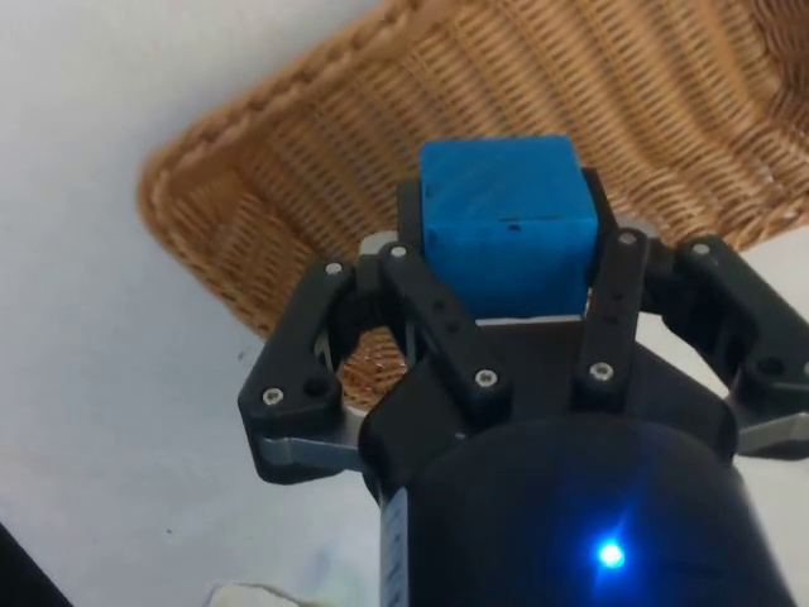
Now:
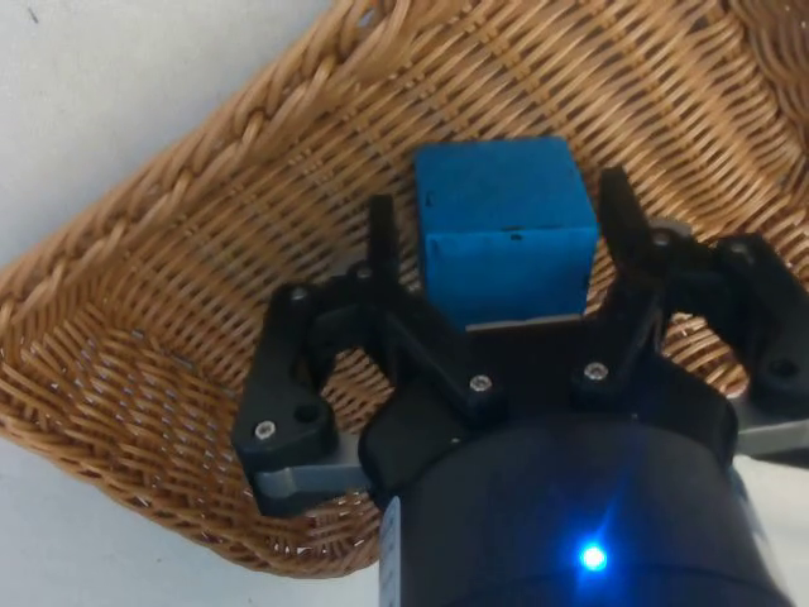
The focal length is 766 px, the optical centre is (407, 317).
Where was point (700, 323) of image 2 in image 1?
[695, 211]
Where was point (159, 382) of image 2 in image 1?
[276, 239]
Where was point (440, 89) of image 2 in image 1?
[518, 12]
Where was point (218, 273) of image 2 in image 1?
[332, 152]
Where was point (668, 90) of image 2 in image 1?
[682, 26]
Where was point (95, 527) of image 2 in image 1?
[187, 386]
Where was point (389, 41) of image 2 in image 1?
out of view
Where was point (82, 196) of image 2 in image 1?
[239, 83]
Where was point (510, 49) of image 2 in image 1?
out of view
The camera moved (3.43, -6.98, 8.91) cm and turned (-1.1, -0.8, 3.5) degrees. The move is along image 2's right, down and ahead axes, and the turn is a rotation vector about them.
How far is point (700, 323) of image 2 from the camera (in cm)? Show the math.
Match in image 1: (695, 211)
Lens distortion: small
With the camera's turn undone = (695, 211) rotated by (1.1, 0.8, -3.5) degrees = (701, 177)
Shift in y = 177 − 323 = -146 px
Pixels from centre = 177 − 317 = -140 px
Depth = (focal length × move down − pixels from centre × move ahead) ÷ shift = (766 × (-6.98) − (-140) × 8.91) ÷ (-146) = (-5346.68 − (-1247.4)) ÷ (-146) = -4099.28 ÷ (-146) = 28.1 cm
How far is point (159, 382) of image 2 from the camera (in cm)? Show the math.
Match in image 1: (276, 239)
Lens distortion: small
With the camera's turn undone = (276, 239) rotated by (1.1, 0.8, -3.5) degrees = (282, 232)
Shift in y = 232 − 382 = -150 px
Pixels from centre = 232 − 317 = -85 px
Depth = (focal length × move down − pixels from centre × move ahead) ÷ shift = (766 × (-6.98) − (-85) × 8.91) ÷ (-150) = (-5346.68 − (-757.35)) ÷ (-150) = -4589.33 ÷ (-150) = 30.6 cm
